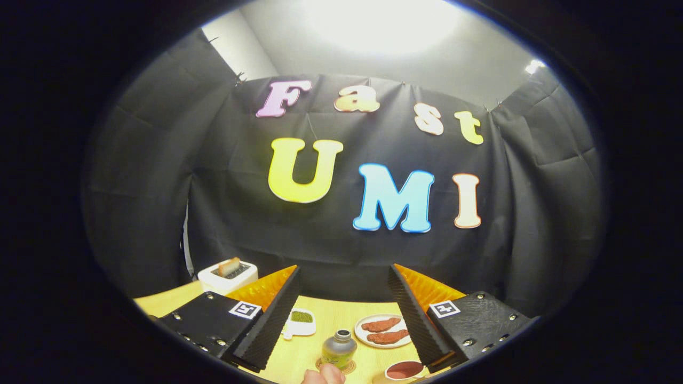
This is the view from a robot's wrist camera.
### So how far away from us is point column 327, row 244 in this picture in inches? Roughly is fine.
25 in

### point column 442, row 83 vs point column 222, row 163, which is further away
point column 442, row 83

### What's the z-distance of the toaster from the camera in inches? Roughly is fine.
15 in

